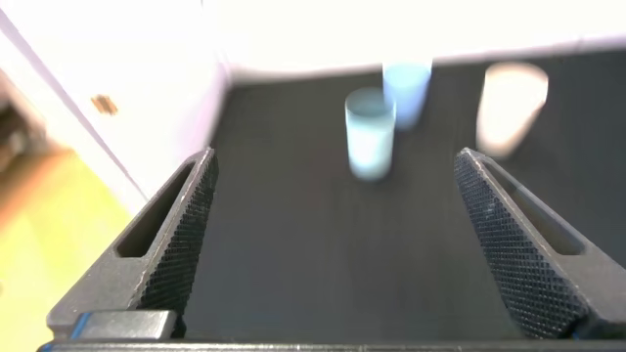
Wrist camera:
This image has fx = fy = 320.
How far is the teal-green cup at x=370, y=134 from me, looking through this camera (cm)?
42.9
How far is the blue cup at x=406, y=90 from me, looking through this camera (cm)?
50.5
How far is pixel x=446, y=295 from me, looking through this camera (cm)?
35.5
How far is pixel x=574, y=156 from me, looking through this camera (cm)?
46.6
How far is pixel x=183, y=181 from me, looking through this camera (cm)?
10.7
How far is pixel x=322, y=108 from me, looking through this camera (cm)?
64.8
